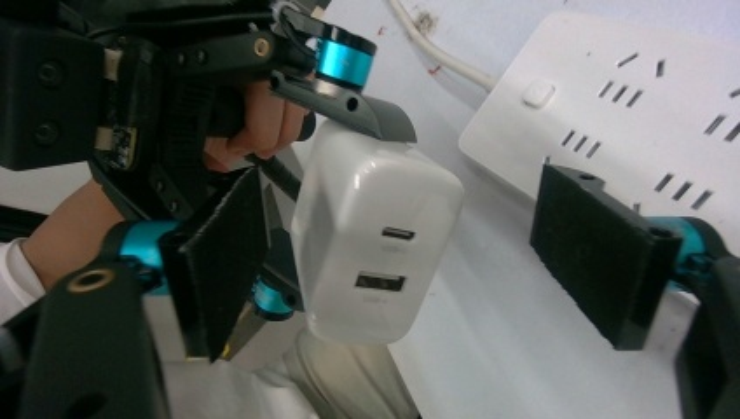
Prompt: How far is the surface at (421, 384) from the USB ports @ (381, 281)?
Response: 14.2cm.

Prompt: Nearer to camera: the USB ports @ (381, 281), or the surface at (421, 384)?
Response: The USB ports @ (381, 281).

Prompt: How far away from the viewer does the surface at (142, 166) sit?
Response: 14.3cm.

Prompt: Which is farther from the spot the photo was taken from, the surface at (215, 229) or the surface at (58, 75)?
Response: The surface at (58, 75).

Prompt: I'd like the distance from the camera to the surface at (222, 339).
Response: 8.2cm.

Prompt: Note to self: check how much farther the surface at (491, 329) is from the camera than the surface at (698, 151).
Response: 6.3cm.

